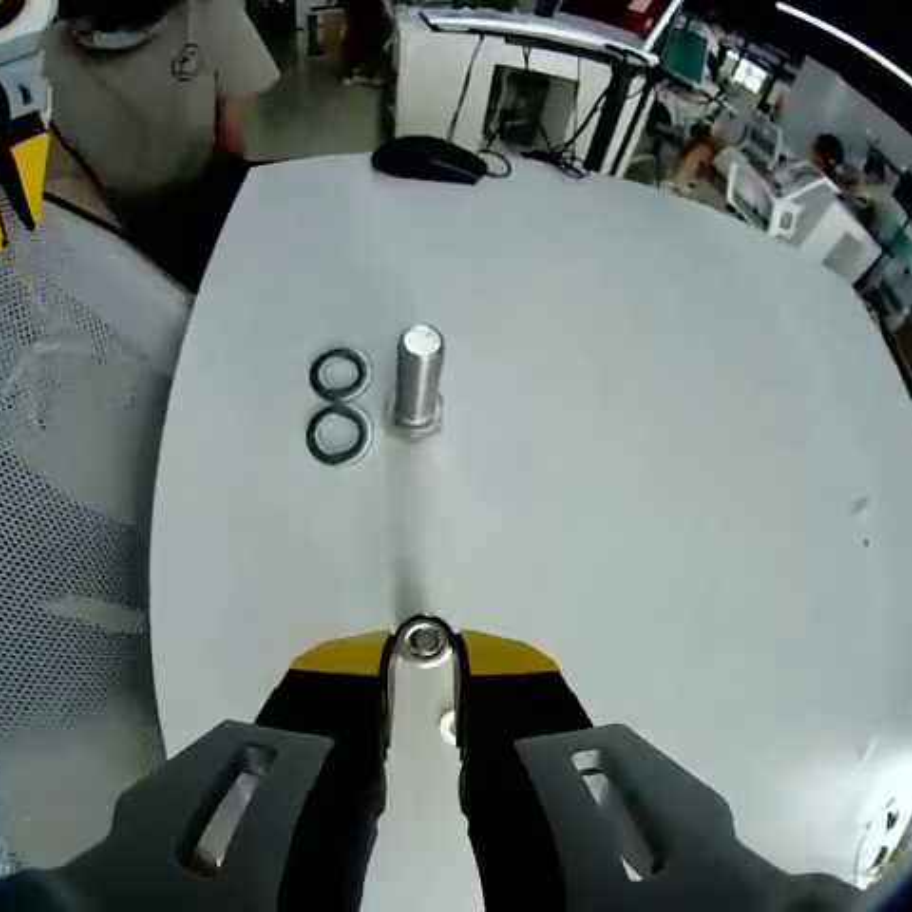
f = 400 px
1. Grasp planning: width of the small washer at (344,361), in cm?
3.5
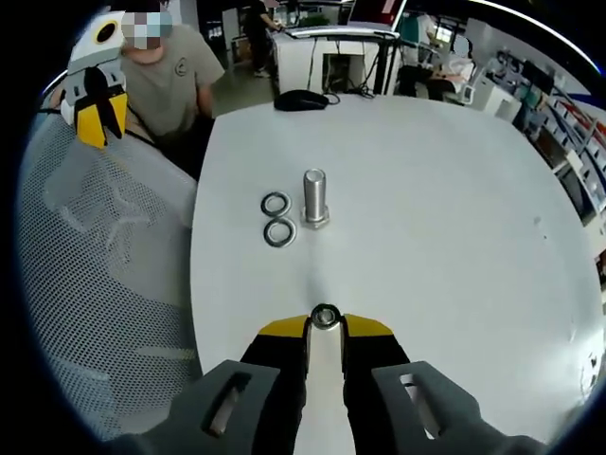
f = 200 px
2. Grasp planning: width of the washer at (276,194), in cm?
3.7
